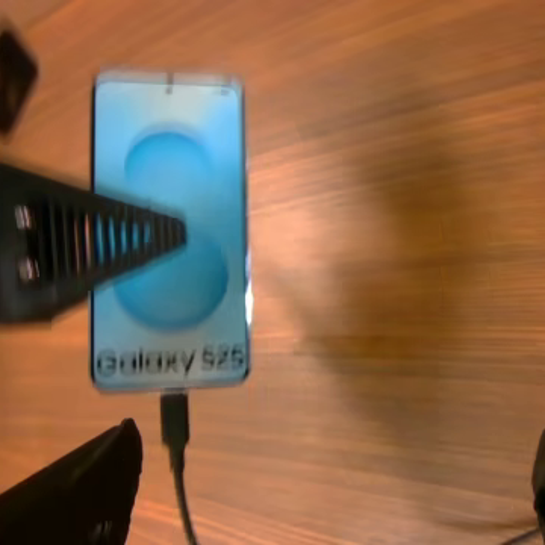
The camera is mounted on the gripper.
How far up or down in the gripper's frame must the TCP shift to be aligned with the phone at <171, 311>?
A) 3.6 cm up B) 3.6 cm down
B)
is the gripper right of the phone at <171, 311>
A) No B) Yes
B)
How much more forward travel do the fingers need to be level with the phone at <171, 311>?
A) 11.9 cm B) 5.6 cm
A)
